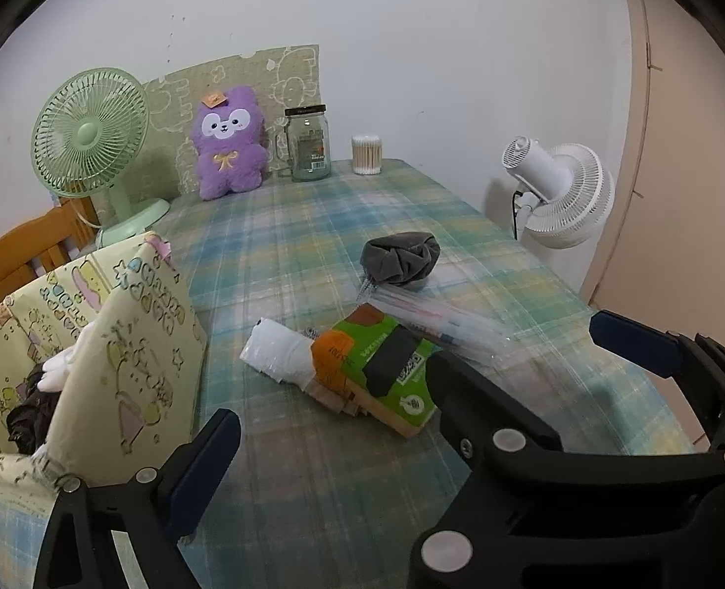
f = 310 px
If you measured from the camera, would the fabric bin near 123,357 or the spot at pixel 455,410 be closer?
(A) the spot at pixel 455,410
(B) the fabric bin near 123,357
(A) the spot at pixel 455,410
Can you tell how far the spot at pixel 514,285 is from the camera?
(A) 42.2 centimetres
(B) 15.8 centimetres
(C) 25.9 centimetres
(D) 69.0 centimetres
(C) 25.9 centimetres
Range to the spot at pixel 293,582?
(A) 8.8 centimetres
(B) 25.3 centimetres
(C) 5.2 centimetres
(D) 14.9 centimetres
(A) 8.8 centimetres
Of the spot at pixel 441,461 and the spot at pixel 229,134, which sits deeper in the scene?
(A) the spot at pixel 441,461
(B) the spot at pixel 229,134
(B) the spot at pixel 229,134
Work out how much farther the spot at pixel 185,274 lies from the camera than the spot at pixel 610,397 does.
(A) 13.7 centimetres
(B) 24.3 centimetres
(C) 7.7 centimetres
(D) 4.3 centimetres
(A) 13.7 centimetres
